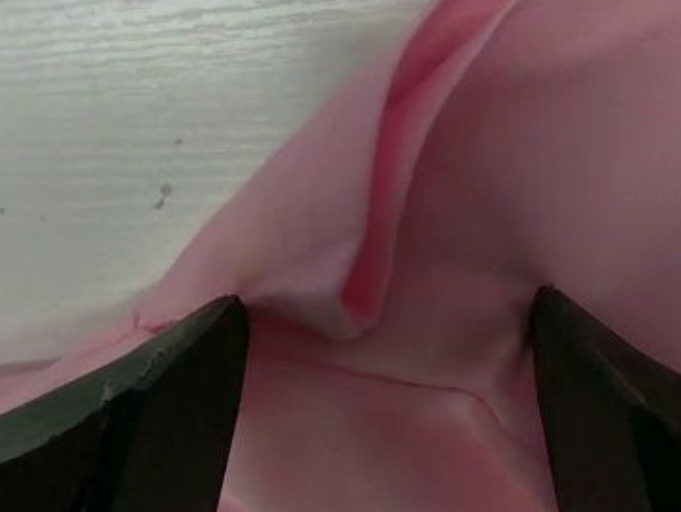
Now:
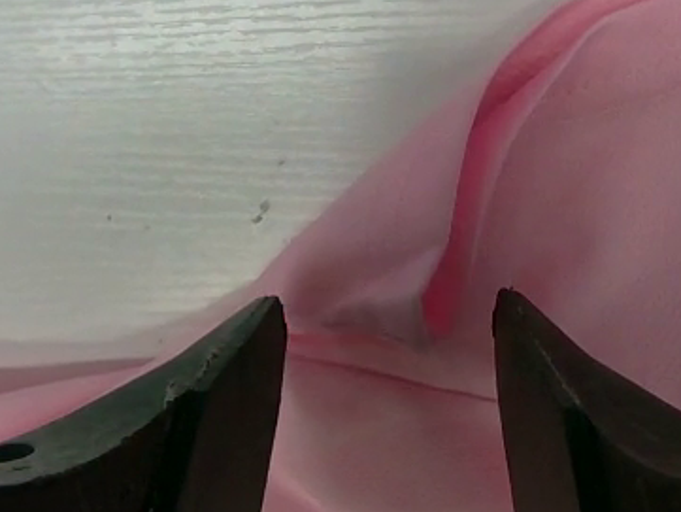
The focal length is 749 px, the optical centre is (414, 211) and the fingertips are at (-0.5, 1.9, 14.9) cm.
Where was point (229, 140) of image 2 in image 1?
[121, 121]
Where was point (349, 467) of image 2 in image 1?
[273, 464]
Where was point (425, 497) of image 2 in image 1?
[357, 493]
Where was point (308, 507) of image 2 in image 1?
[233, 507]
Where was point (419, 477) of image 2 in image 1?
[348, 472]
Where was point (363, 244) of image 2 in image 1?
[277, 232]
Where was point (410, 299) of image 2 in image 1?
[330, 289]
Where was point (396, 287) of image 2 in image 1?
[315, 277]
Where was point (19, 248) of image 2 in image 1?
out of view
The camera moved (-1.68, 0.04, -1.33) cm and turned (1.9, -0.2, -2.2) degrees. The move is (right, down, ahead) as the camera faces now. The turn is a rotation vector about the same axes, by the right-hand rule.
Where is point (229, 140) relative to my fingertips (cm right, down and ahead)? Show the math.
In image 1: (121, 121)
Lens distortion: small
Without the rotation = (121, 121) rotated by (-1.9, 0.2, 2.2) degrees = (128, 135)
Parallax in x = 128 − 229 = -101 px
Pixels from centre = 128 − 414 = -286 px
Depth = (focal length × move right − pixels from centre × move ahead) / parallax = (749 × (-1.68) − (-286) × (-1.33)) / (-101) = (-1258.32 − 380.38) / (-101) = -1638.7 / (-101) = 16.2 cm
Right of the camera = (x − centre x) × depth / focal length = (229 − 414) × 16.2 / 749 = -4.0 cm
Down from the camera = (y − centre y) × depth / focal length = (140 − 211) × 16.2 / 749 = -1.5 cm
From the fingertips = (right, down, depth) − fingertips = (-4.0, -1.5, 16.2) − (-0.5, 1.9, 14.9) = (-3.5, -3.4, 1.3) cm
Between the fingers? no
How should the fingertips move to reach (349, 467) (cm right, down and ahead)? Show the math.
In image 1: (273, 464)
Lens distortion: small
Without the rotation = (273, 464) rotated by (-1.9, 0.2, 2.2) degrees = (264, 486)
Parallax in x = 264 − 349 = -85 px
Pixels from centre = 264 − 414 = -150 px
Depth = (focal length × move right − pixels from centre × move ahead) / parallax = (749 × (-1.68) − (-150) × (-1.33)) / (-85) = (-1258.32 − 199.5) / (-85) = -1457.82 / (-85) = 17.2 cm
Right of the camera = (x − centre x) × depth / focal length = (349 − 414) × 17.2 / 749 = -1.5 cm
Down from the camera = (y − centre y) × depth / focal length = (467 − 211) × 17.2 / 749 = 5.9 cm
From the fingertips = (right, down, depth) − fingertips = (-1.5, 5.9, 17.2) − (-0.5, 1.9, 14.9) = (-1.0, 4.0, 2.3) cm
Between the fingers? no
